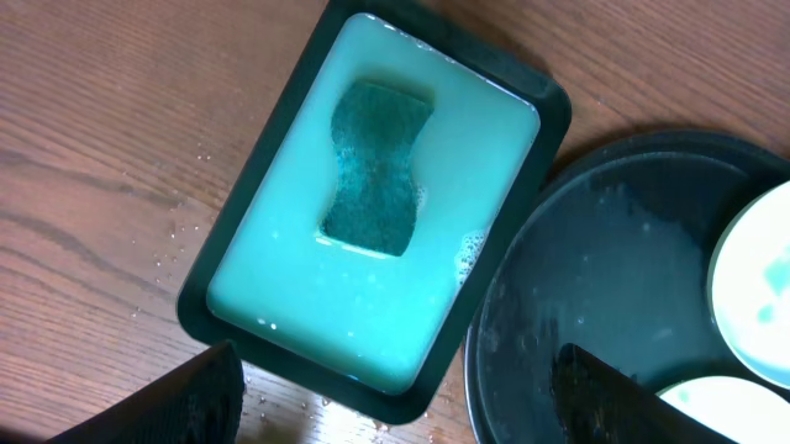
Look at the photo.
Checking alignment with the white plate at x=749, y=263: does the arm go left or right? right
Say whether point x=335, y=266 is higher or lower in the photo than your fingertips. higher
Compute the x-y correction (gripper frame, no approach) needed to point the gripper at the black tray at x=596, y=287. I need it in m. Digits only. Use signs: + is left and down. [-0.164, 0.121]
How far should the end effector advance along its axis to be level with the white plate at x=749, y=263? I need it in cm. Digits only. 21.6
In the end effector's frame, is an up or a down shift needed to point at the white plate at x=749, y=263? down
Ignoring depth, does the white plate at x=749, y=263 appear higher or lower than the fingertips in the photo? higher
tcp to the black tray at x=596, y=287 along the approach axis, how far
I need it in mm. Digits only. 202
